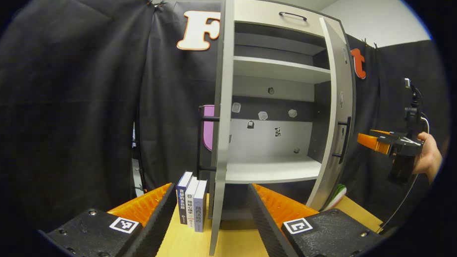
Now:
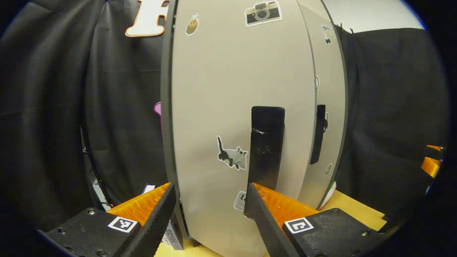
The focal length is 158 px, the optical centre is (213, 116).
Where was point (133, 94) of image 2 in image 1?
[182, 97]
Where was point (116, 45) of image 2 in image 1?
[167, 55]
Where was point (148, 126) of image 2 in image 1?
[190, 125]
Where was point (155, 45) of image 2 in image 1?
[202, 58]
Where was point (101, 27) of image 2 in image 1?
[153, 37]
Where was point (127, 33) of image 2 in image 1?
[178, 46]
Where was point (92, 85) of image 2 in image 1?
[147, 87]
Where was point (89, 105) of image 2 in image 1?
[143, 102]
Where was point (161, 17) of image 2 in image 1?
[206, 33]
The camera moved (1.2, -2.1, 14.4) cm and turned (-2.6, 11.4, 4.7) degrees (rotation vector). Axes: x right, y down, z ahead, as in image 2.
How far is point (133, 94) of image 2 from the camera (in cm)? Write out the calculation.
In image 1: (182, 97)
Lens distortion: too large to triangulate
Estimated depth ≈ 58.3 cm
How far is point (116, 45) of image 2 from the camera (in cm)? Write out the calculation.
In image 1: (167, 55)
Lens distortion: too large to triangulate
Estimated depth ≈ 52.3 cm
